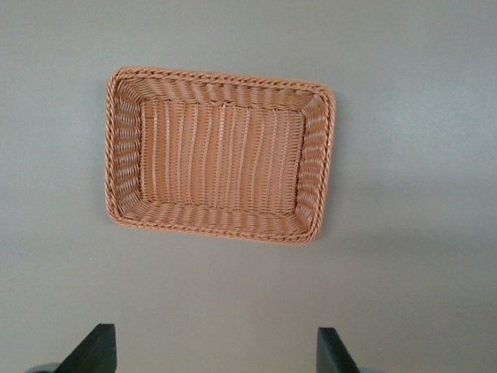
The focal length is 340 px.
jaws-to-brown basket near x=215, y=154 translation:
3.0 centimetres to the left, then 12.9 centimetres up, then 42.8 centimetres forward
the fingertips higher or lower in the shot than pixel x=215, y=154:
lower
